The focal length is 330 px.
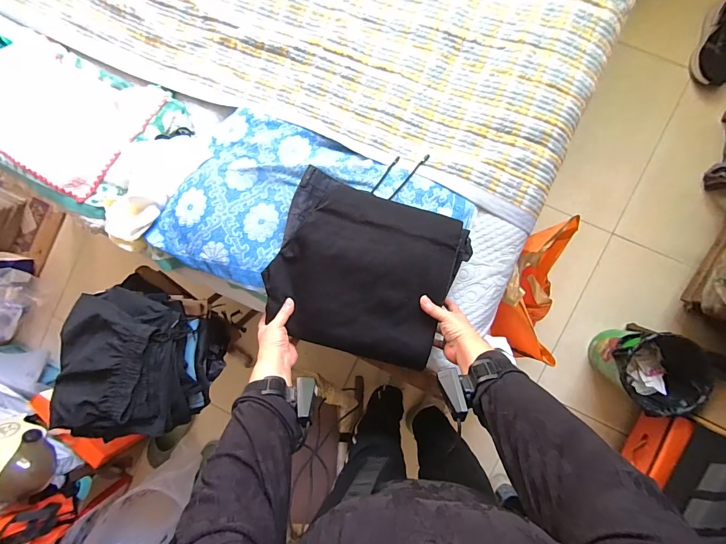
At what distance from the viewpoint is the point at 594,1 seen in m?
0.700

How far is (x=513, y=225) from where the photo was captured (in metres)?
0.734

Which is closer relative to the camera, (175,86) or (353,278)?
(353,278)

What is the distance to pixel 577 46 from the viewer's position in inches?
27.53

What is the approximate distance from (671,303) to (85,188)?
5.540 feet

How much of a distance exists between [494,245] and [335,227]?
13.99 inches

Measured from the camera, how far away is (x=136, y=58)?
2.730ft

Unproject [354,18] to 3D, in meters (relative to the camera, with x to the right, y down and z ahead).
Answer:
(-0.019, -0.583, 0.767)

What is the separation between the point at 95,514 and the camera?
3.965 ft

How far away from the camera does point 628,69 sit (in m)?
1.093

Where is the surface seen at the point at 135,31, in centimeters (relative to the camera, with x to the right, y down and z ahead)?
(-57.1, -60.4, 83.6)

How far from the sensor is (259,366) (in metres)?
0.536

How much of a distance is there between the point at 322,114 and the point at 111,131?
468 millimetres

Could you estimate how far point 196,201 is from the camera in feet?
2.259

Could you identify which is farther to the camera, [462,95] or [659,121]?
[659,121]

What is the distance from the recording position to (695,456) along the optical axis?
82.3cm

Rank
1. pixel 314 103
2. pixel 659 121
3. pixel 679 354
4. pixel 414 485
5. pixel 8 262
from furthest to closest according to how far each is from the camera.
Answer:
1. pixel 8 262
2. pixel 659 121
3. pixel 679 354
4. pixel 314 103
5. pixel 414 485

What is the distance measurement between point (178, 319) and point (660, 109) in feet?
5.230

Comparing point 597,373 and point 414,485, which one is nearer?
point 414,485

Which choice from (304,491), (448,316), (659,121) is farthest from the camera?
(659,121)

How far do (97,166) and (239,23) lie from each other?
1.519 ft

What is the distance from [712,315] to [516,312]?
676 mm

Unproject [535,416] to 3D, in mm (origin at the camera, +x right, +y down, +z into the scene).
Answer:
(196, 164, 378)
